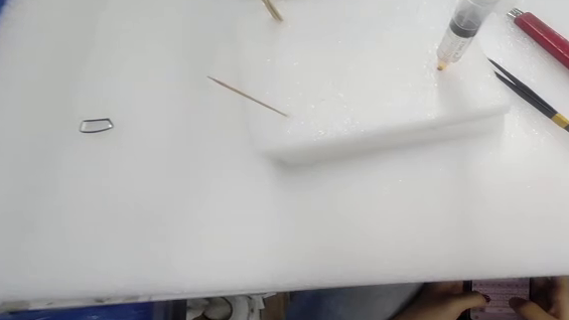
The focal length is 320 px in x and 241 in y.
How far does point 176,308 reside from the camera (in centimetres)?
54.1

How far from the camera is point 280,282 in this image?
21.7 cm

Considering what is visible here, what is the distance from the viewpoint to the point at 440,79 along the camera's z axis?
18.4cm

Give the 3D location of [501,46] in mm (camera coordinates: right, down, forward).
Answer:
(155, -124, 221)

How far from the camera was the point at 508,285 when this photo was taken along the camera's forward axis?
0.911 feet

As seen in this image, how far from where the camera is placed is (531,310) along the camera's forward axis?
22.9cm

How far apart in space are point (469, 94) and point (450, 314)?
26.3 centimetres

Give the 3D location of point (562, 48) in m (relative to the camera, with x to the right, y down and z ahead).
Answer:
(0.191, -0.120, 0.191)

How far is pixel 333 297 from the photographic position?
0.308 m

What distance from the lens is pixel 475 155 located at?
193mm

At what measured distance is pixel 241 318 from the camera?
776mm

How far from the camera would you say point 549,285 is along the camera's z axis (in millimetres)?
253

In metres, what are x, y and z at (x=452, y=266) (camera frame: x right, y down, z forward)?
(0.091, 0.087, 0.174)

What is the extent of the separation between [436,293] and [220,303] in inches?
24.67
